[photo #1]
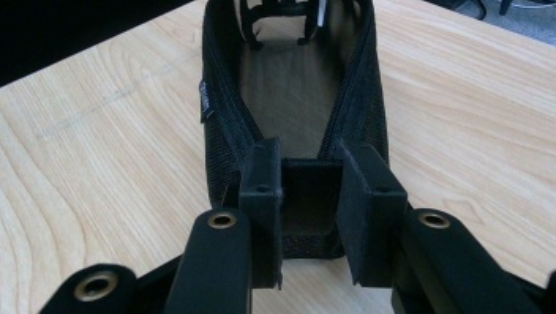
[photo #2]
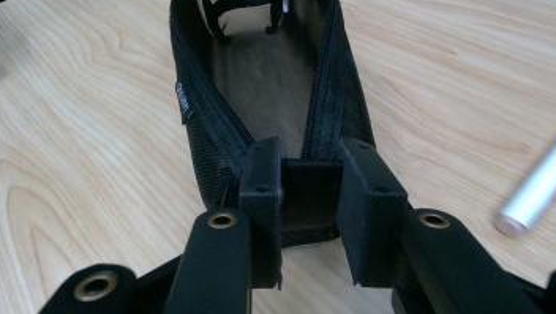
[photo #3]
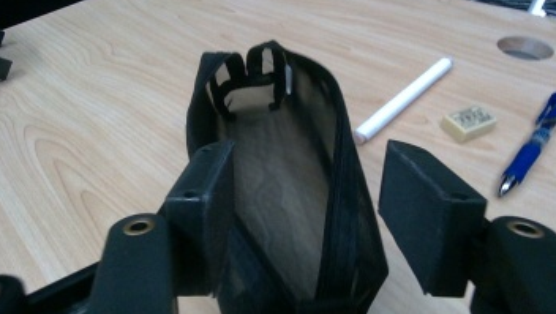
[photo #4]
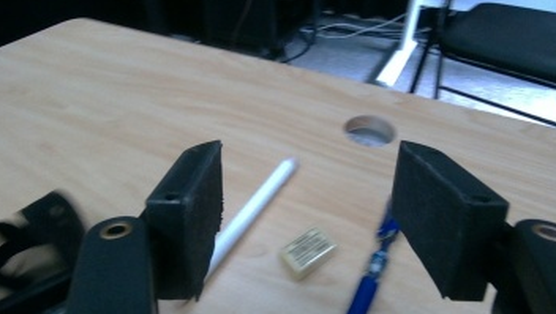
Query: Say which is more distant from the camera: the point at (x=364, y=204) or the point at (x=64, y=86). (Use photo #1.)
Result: the point at (x=64, y=86)
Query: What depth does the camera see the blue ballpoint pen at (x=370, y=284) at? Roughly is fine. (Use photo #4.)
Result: ~213 mm
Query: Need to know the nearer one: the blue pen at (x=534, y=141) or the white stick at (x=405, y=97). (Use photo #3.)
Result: the blue pen
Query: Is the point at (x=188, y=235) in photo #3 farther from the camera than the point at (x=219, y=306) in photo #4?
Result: no
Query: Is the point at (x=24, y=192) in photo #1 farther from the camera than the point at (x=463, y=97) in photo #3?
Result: no
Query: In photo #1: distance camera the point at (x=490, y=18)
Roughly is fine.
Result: ~1360 mm
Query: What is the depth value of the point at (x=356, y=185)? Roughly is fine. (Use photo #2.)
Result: ~82 mm
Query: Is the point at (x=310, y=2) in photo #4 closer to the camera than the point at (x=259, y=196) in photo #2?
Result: no
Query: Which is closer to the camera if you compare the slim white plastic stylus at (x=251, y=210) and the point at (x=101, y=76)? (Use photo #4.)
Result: the slim white plastic stylus at (x=251, y=210)
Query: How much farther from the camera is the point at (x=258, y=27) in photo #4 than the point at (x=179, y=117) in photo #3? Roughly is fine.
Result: 1202 mm
